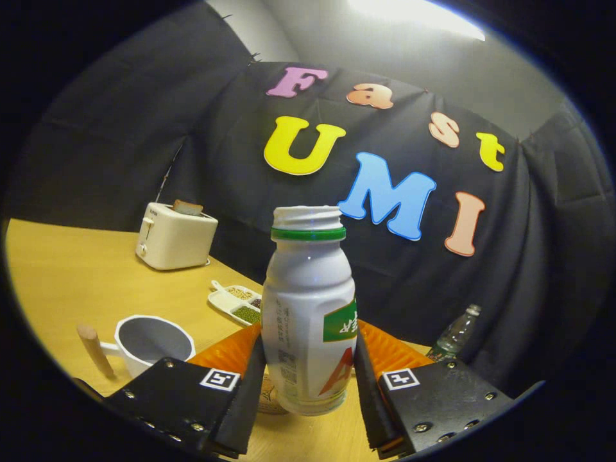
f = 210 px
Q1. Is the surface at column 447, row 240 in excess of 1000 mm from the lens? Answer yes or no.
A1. No

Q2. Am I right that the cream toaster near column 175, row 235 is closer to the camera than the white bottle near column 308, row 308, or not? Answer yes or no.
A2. No

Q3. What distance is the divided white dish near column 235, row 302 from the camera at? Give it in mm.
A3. 381 mm

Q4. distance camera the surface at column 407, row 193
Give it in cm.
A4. 63.3 cm

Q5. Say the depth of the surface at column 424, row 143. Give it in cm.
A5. 63.1 cm

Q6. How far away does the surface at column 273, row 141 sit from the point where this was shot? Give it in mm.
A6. 746 mm

